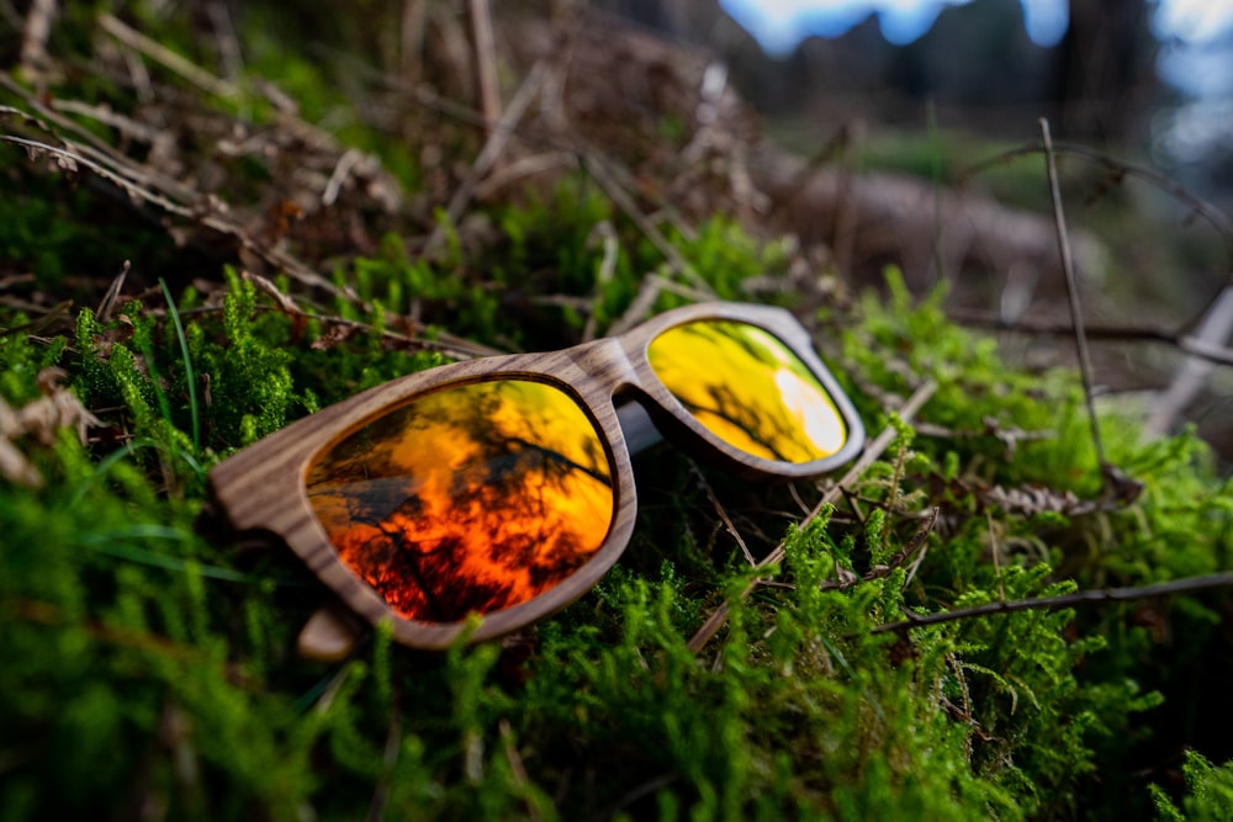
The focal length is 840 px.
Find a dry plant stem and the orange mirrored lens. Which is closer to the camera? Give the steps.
Dry plant stem: at (1070, 287), depth: about 20.5 cm
Orange mirrored lens: at (466, 498), depth: about 14.1 cm
Compare the depths: 14.1 < 20.5
Closer: orange mirrored lens
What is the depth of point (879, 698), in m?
0.131
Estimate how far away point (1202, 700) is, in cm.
19.4
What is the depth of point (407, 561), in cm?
13.2
